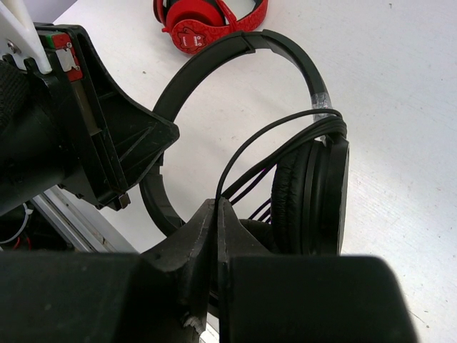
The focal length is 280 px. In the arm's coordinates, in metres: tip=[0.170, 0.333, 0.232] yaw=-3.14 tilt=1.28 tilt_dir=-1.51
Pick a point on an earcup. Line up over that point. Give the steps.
Earcup: at (288, 189)
Where the gripper would land: (252, 253)
Offset right in the picture ≈ 0.037 m
Offset up in the picture ≈ 0.009 m
Picture right, in the arm's axes = (cos(yaw), sin(yaw)) = (cos(-3.14), sin(-3.14)) = (-1.000, -0.002)
Picture up, in the arm's axes = (-sin(yaw), cos(yaw)) = (0.002, -1.000)
Move = offset right × picture right + offset up × picture up = 0.037 × (-1.000, -0.002) + 0.009 × (0.002, -1.000) = (-0.037, -0.009) m
New position = tip + move = (0.170, 0.333) + (-0.037, -0.009) = (0.133, 0.324) m
Length of the move = √((-0.037)² + (-0.009)²) = 0.038 m
Already lined up (within 0.02 m)? 0.038 ≥ 0.02, so no
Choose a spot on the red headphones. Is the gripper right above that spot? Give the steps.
Red headphones: at (194, 23)
Where the gripper would land: (252, 253)
Offset right in the picture ≈ -0.068 m
Offset up in the picture ≈ 0.304 m
Picture right, in the arm's axes = (cos(yaw), sin(yaw)) = (cos(-3.14), sin(-3.14)) = (-1.000, -0.002)
Picture up, in the arm's axes = (-sin(yaw), cos(yaw)) = (0.002, -1.000)
Move = offset right × picture right + offset up × picture up = -0.068 × (-1.000, -0.002) + 0.304 × (0.002, -1.000) = (0.069, -0.304) m
New position = tip + move = (0.170, 0.333) + (0.069, -0.304) = (0.239, 0.029) m
Length of the move = √(0.069² + (-0.304)²) = 0.312 m
Lined up (within 0.02 m)? 0.312 ≥ 0.02, so no
